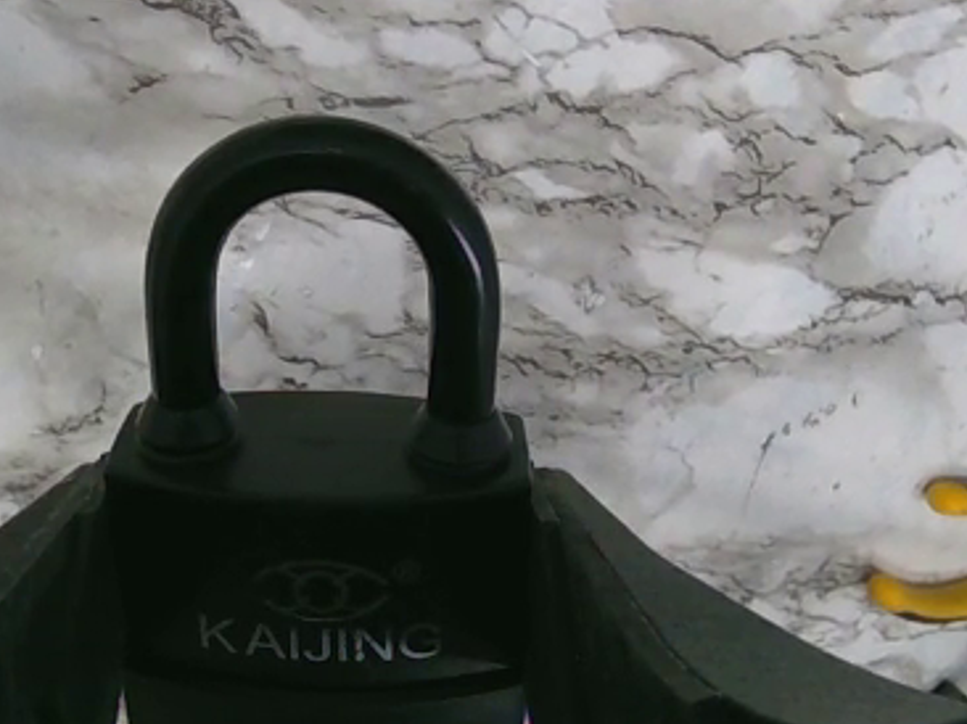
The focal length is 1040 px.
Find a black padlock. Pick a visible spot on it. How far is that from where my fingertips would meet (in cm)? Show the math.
Where the fingertips would meet: pixel (326, 490), depth ≈ 14.9 cm
Black padlock: pixel (326, 545), depth ≈ 12.5 cm
Ahead = object depth - fingertip depth = 12.5 - 14.9 = -2.4 cm
Right of the fingertips ≈ 0.1 cm
Down from the fingertips ≈ 0.4 cm
Total distance = √(ahead² + right² + down²) = √((-2.4)² + 0.1² + 0.4²) = 2.4 cm
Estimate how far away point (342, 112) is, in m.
0.23
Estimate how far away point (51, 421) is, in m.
0.25
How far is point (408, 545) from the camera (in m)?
0.13
